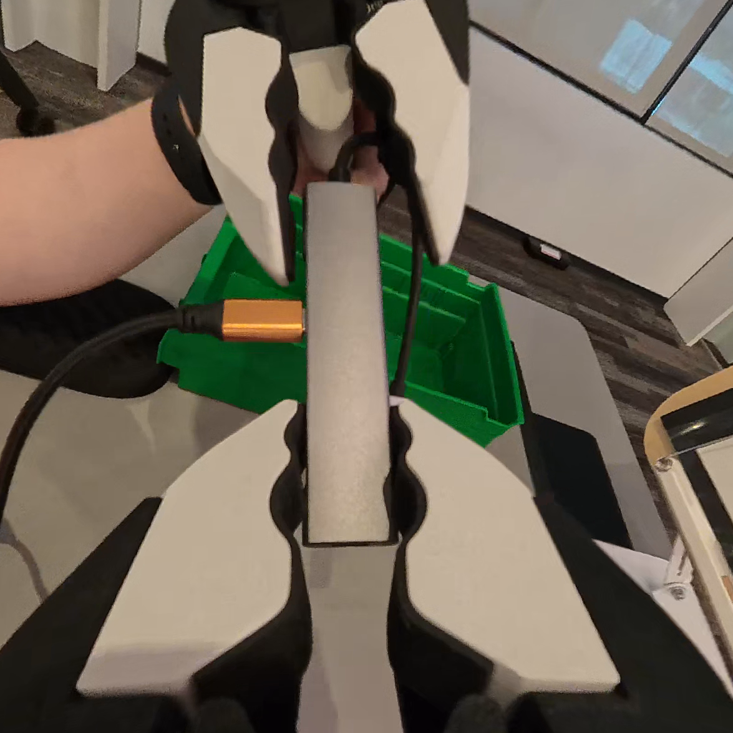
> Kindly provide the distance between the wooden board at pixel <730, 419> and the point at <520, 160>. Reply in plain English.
A string stretched from the wooden board at pixel <730, 419> to the point at <520, 160> would measure 280.8 cm.
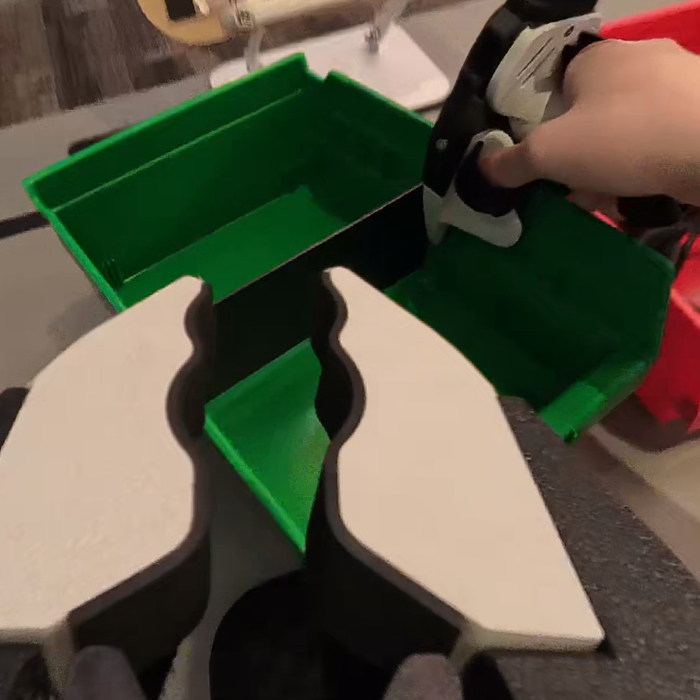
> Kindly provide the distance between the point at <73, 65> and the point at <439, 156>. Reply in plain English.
A string stretched from the point at <73, 65> to the point at <439, 156> would measure 219.9 cm.
